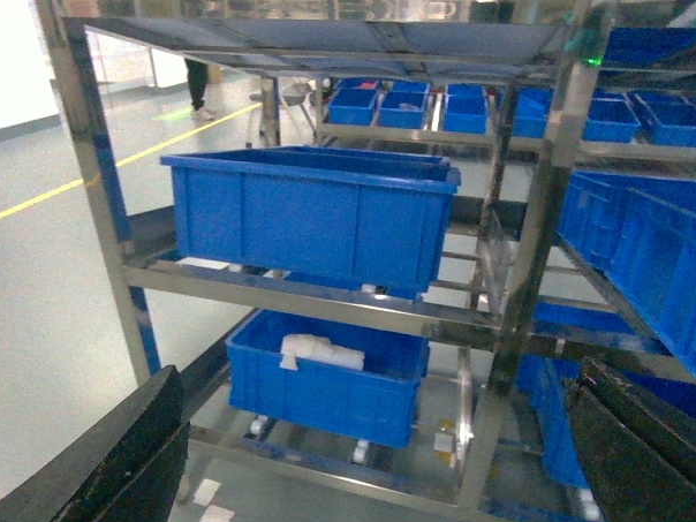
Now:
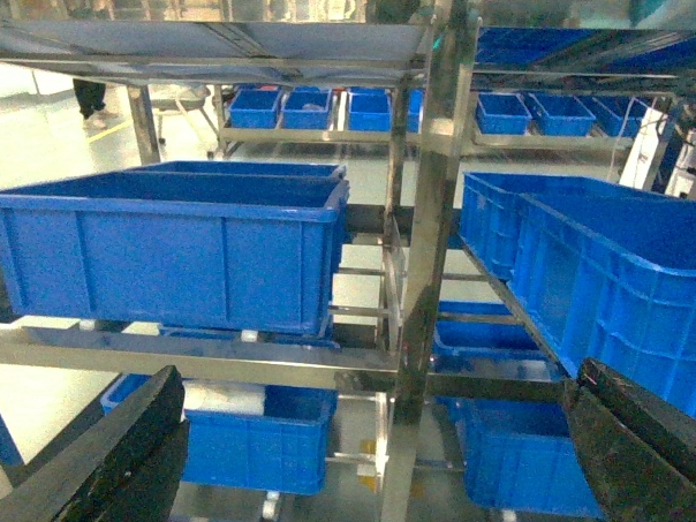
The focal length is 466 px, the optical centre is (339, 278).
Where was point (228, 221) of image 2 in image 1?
[364, 188]
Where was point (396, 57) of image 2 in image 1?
[522, 54]
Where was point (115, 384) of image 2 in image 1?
[239, 328]
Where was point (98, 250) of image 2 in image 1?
[253, 206]
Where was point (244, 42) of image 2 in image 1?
[395, 38]
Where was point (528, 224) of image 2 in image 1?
[633, 214]
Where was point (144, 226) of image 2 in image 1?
[294, 188]
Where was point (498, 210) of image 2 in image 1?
[602, 204]
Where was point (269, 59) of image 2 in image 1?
[406, 54]
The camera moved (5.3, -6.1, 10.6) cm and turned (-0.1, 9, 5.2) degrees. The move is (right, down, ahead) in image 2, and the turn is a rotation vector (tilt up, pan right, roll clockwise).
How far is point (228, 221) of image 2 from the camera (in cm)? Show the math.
In image 1: (364, 188)
Lens distortion: small
With the camera's turn undone = (364, 188) rotated by (0.1, -9, -5.2) degrees = (282, 188)
Shift in x = 282 - 228 = 54 px
Pixels from centre = 282 - 339 = -57 px
Depth = (focal length * move right - pixels from centre * move ahead) / shift = (466 * 5.3 - (-57) * 10.6) / 54 = (2469.8 - (-604.2)) / 54 = 3074 / 54 = 56.9 cm
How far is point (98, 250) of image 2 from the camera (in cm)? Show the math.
In image 1: (253, 206)
Lens distortion: small
With the camera's turn undone = (253, 206) rotated by (0.1, -9, -5.2) degrees = (168, 214)
Shift in x = 168 - 98 = 70 px
Pixels from centre = 168 - 339 = -171 px
Depth = (focal length * move right - pixels from centre * move ahead) / shift = (466 * 5.3 - (-171) * 10.6) / 70 = (2469.8 - (-1812.6)) / 70 = 4282.4 / 70 = 61.2 cm
